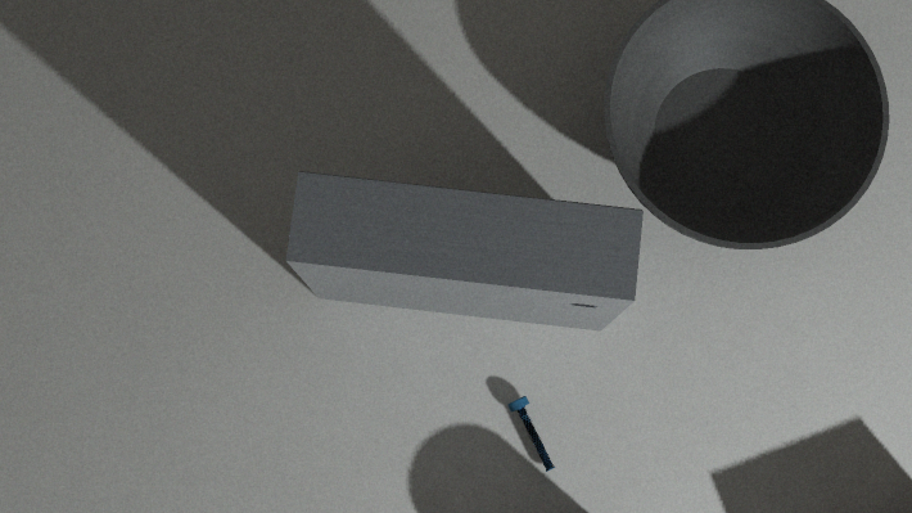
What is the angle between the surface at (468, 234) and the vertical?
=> Approximately 90°.
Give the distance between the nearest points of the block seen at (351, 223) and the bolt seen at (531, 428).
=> Approximately 2.8cm.
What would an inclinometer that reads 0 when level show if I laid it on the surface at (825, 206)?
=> Approximately 63°.
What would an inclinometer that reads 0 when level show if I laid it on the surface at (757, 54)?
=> Approximately 46°.
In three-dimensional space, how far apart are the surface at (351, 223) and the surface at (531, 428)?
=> Approximately 11.3cm.
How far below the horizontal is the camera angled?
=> Approximately 80°.
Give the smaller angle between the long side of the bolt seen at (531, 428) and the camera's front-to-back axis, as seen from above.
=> Approximately 25°.
